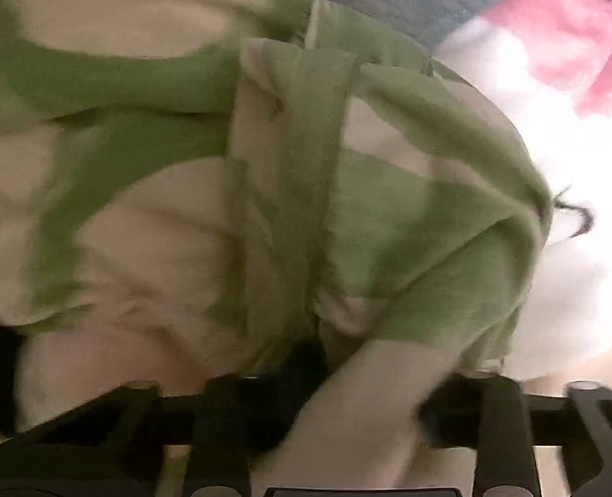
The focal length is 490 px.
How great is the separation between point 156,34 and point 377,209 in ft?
0.30

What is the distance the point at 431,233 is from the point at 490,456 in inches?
1.89

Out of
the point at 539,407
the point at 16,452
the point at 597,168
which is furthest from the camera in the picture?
the point at 597,168

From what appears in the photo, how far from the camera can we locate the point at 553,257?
187mm

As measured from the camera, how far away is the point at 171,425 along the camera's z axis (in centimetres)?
8.1

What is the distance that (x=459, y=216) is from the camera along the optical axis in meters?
0.10

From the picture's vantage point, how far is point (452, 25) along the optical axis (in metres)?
0.15

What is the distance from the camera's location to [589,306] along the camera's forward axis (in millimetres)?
190

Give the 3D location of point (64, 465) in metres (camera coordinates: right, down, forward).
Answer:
(-0.035, 0.031, 0.060)

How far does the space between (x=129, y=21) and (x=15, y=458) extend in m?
0.13

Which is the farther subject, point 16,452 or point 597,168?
point 597,168

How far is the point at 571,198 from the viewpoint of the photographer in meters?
0.18

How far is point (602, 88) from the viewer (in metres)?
0.18

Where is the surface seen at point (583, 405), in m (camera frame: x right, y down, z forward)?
(0.048, 0.028, 0.074)

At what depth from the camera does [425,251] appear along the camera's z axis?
99 millimetres

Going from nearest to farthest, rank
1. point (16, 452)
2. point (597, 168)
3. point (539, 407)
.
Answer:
point (16, 452), point (539, 407), point (597, 168)

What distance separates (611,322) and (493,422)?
0.508 ft

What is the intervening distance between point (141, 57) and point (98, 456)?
4.63 inches

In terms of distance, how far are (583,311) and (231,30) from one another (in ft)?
0.58

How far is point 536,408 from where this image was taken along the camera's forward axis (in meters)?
0.08

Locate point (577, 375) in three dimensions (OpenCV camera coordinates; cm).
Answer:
(11.8, 5.8, 19.1)
